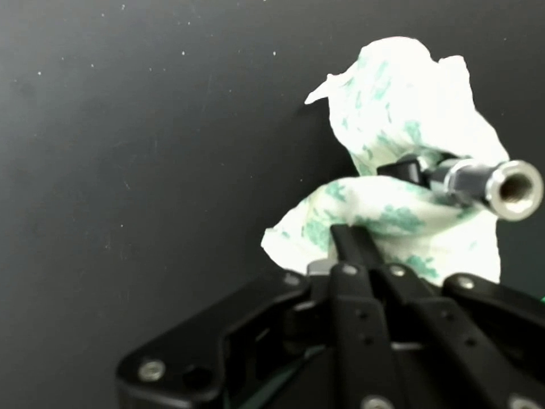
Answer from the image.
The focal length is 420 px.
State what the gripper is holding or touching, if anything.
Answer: a white cloth with green patterns
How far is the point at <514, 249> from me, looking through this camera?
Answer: About 376 mm
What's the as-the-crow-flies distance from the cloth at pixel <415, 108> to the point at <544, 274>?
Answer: About 336 mm
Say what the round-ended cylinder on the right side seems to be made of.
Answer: It seems to be made of shiny metal.
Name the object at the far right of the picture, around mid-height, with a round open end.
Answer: a metal tube-like cylinder
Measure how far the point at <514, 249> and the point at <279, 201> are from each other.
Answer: About 229 mm
